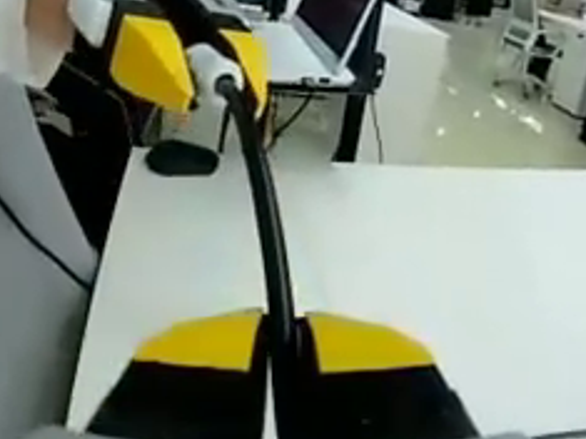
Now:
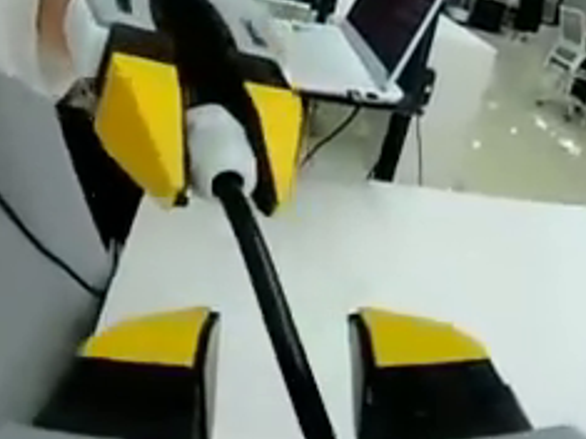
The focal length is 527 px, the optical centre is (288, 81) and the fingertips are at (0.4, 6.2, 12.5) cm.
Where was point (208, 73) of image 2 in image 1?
[191, 26]
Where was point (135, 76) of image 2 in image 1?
[143, 28]
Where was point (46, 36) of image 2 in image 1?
[35, 29]
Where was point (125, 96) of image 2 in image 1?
[139, 41]
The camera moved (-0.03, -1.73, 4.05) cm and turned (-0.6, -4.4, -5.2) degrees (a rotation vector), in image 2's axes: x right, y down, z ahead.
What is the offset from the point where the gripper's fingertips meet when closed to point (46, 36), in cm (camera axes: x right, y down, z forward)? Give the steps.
Same point in image 1: (35, 29)
Lens distortion: too large to triangulate
Depth by eye ≈ 27.5 cm
Right of the camera ≈ -13.7 cm
Down from the camera ≈ -2.5 cm
Offset = (right, down, depth) − fingertips = (-13.7, -2.5, 27.5) − (0.4, 6.2, 12.5) = (-14.1, -8.7, 15.0) cm
Would the fingertips close on that exact spot? no
